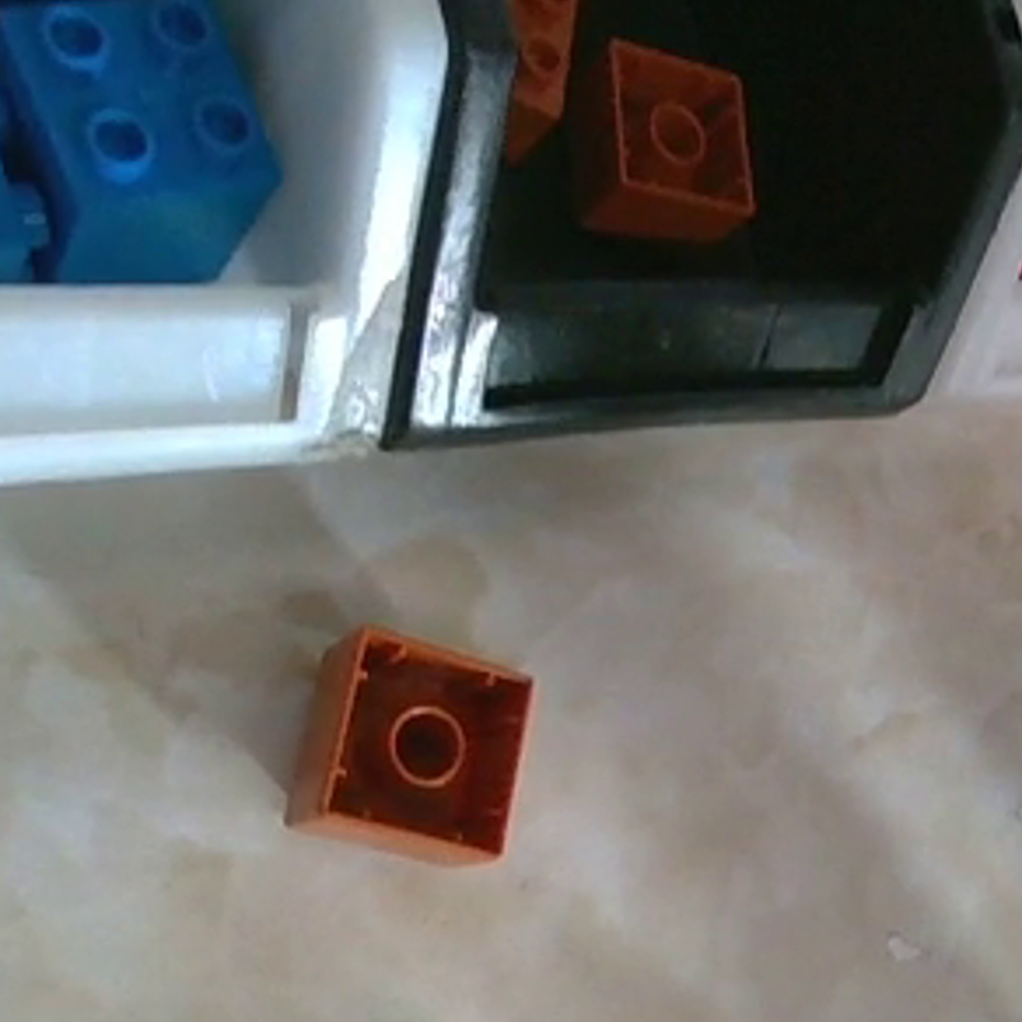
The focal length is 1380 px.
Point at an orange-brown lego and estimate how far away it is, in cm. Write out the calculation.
Pixel: (407, 771)
Edges: (310, 723), (515, 770)
Size in the image = √((515 - 310)² + (770 - 723)²) = 210 px
Actual size ≈ 3.4 cm
Depth = focal length · actual size / size in the image = 1380 · 3.4 / 210 = 22.3 cm
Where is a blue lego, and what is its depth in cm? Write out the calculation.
Pixel: (152, 159)
Edges: (28, 162), (253, 110)
Size in the image = √((253 - 28)² + (162 - 110)²) = 231 px
Actual size ≈ 3.3 cm
Depth = focal length · actual size / size in the image = 1380 · 3.3 / 231 = 19.7 cm
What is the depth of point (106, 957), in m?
0.21
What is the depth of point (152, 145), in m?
0.20
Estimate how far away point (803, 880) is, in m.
0.28
